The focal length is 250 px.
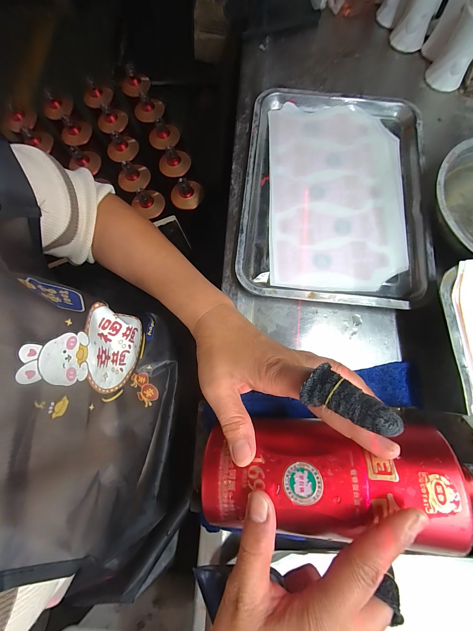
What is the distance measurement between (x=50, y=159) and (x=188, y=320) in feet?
0.64

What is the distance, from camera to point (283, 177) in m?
0.37

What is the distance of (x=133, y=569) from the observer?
278 mm

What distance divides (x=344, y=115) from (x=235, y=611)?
0.58 metres

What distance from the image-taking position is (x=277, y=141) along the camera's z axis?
0.39m

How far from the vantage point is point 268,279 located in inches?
12.62

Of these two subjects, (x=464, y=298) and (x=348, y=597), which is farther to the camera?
(x=464, y=298)

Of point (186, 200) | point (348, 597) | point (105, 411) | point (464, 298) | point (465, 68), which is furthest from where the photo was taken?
point (186, 200)

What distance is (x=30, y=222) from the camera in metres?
0.23

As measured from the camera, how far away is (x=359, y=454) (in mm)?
160

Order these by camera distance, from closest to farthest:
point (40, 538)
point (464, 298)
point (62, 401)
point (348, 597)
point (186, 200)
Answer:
point (348, 597) < point (40, 538) < point (62, 401) < point (464, 298) < point (186, 200)

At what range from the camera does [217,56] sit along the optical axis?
2.288ft

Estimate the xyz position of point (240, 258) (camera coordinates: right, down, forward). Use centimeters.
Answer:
(0.8, -7.2, 31.9)

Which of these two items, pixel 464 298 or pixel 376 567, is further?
pixel 464 298

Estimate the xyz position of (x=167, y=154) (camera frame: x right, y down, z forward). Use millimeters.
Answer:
(-160, -384, 619)

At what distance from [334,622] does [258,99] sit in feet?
1.85

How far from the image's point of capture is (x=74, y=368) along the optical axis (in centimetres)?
19.7

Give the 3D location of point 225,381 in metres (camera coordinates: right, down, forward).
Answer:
(-0.006, 0.050, 0.183)

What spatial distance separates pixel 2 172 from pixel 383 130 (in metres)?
0.49

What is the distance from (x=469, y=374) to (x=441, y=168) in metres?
0.26

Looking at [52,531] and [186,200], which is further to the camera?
[186,200]

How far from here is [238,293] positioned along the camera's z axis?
0.32 metres

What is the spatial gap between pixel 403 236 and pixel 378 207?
2.19 inches
